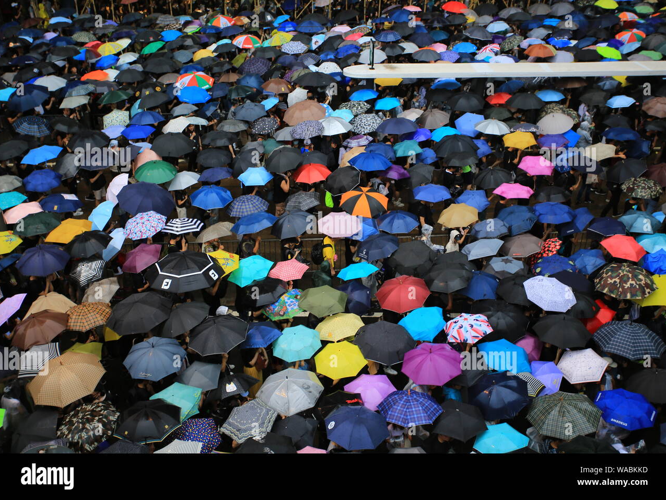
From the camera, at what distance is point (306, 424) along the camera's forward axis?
22.3 ft

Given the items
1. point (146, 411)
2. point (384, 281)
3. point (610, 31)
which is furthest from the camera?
point (610, 31)

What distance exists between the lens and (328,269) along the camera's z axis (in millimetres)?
9664

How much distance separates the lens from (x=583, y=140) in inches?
513

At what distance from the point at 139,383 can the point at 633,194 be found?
8.62m

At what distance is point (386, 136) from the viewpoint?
13060 mm

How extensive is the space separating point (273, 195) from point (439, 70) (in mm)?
4882

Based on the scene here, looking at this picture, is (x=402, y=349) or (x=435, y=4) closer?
(x=402, y=349)

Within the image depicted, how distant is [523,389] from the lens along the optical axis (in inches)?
274

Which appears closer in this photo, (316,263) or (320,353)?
(320,353)

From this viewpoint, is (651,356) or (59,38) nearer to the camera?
(651,356)

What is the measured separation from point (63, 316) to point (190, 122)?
631 centimetres

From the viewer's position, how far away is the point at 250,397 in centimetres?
814

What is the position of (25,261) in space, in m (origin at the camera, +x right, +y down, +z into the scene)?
(-4.54, 0.17, 9.19)

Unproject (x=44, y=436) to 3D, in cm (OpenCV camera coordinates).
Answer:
(-314, 203, 677)

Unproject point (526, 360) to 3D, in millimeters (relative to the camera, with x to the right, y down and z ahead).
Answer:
(2406, 1369, 7721)

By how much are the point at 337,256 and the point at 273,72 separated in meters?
6.11

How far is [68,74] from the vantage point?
646 inches

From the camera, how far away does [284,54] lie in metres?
16.7

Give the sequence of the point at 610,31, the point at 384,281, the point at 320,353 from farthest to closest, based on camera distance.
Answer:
the point at 610,31, the point at 384,281, the point at 320,353

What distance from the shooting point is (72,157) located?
12198mm

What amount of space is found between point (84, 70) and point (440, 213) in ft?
38.2

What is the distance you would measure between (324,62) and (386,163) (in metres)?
5.60
